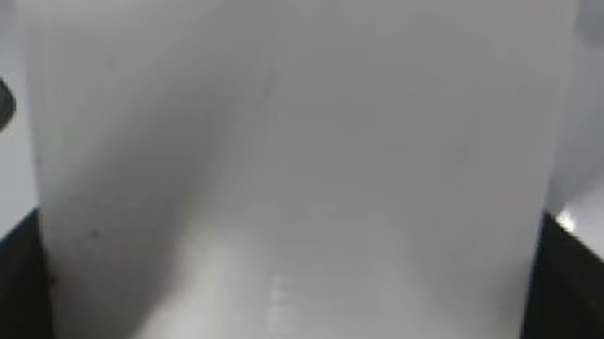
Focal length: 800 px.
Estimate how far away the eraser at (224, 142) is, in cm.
9.7
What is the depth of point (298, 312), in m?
0.10
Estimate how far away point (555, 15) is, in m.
0.09
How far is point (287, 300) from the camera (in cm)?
10.4
